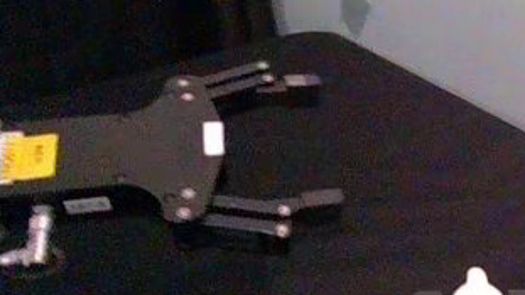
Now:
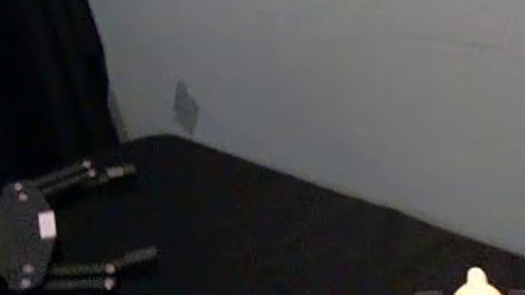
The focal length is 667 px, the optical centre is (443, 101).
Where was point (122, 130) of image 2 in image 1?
[281, 21]
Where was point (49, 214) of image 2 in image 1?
[216, 126]
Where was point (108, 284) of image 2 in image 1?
[281, 229]
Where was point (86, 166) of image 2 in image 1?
[262, 67]
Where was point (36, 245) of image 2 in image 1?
[199, 164]
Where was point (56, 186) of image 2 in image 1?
[226, 88]
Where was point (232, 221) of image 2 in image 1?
[402, 148]
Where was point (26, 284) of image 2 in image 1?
[184, 213]
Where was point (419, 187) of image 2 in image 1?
out of view
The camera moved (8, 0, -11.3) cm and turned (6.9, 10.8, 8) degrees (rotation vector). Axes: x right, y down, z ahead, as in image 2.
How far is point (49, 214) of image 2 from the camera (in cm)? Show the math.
Same point in image 1: (216, 126)
Lens distortion: small
Corrected for the turn = (216, 126) rotated by (-6.9, -10.8, -8) degrees = (72, 257)
Parallax in y = 257 − 214 = 43 px
Pixels from centre = 257 − 101 = 156 px
Depth = (focal length × move down − pixels from centre × move ahead) ÷ parallax = (667 × 0 − 156 × (-11.3)) ÷ 43 = (0 − (-1762.8)) ÷ 43 = 1762.8 ÷ 43 = 41.0 cm
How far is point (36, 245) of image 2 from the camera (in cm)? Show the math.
Same point in image 1: (199, 164)
Lens distortion: too large to triangulate
Depth by eye ≈ 38.1 cm
